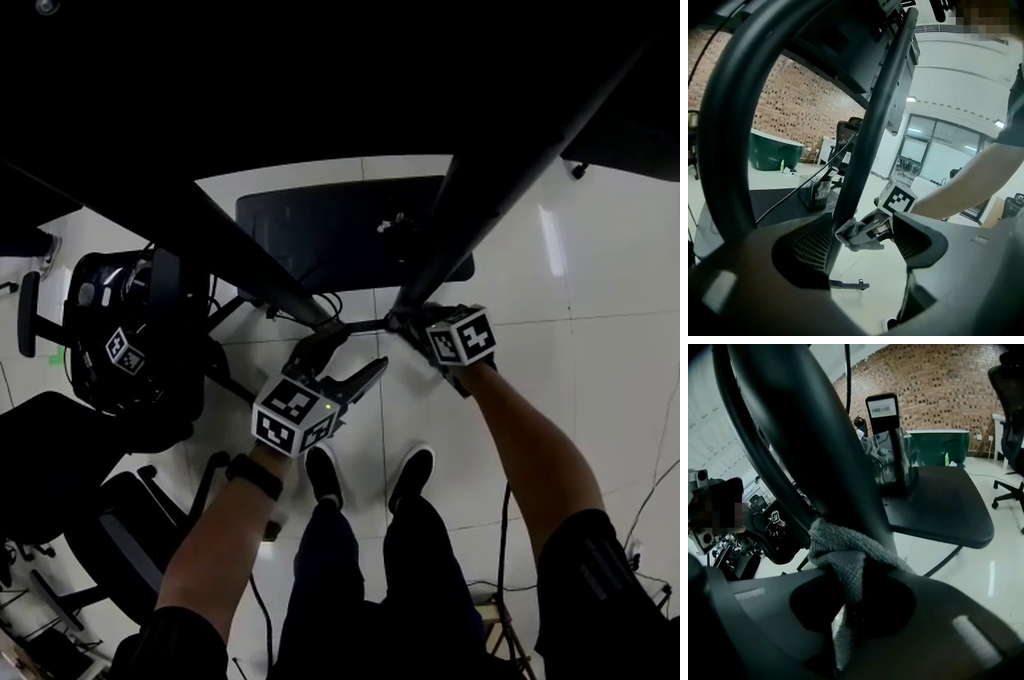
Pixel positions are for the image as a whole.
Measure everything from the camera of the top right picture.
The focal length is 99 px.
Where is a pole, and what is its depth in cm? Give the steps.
Location: (873, 131)
Edges: (863, 119), (885, 126)
Size in the image = sqrt((885 - 863)^2 + (126 - 119)^2) = 23 px
True size: about 4.7 cm
Distance from the camera = focal length * true size / size in the image = 99 * 4.7 / 23 = 20.2 cm
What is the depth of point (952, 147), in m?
2.606
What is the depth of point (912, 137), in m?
3.338
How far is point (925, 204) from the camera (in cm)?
18.8
